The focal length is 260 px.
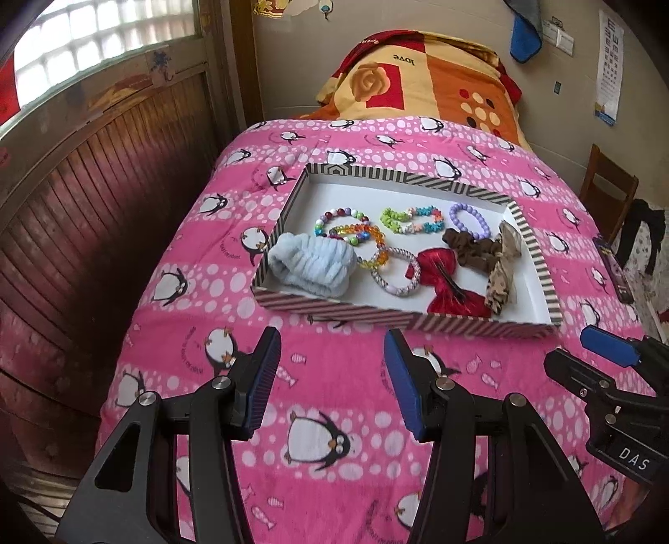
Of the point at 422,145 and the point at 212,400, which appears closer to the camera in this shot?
the point at 212,400

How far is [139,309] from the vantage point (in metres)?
0.244

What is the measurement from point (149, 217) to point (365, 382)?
0.465m

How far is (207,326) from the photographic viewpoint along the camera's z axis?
0.236 metres

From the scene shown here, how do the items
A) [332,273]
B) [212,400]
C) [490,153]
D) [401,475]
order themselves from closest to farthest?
1. [212,400]
2. [401,475]
3. [332,273]
4. [490,153]

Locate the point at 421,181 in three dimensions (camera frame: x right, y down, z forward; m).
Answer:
(0.132, -0.135, 0.343)

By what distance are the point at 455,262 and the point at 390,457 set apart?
215mm

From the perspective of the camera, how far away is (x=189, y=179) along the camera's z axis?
1.674 ft

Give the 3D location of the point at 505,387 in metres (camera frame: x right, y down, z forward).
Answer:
(0.171, 0.111, 0.192)

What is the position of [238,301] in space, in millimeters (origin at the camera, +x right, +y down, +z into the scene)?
(-96, 28, 256)

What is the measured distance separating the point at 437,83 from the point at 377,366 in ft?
2.141

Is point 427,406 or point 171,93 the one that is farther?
point 171,93

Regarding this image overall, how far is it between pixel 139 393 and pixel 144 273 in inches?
11.35

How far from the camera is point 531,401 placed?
178 mm

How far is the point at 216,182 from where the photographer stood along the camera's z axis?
1.228ft

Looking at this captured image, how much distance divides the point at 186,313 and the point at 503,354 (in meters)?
0.336

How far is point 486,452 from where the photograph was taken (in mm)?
157

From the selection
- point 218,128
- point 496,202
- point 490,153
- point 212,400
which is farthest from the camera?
point 218,128

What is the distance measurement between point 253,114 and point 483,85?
0.694m

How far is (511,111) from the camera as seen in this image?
1.561ft

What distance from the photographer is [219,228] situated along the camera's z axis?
312 millimetres

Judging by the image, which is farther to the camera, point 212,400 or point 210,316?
point 210,316

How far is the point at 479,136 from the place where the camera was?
0.441 meters
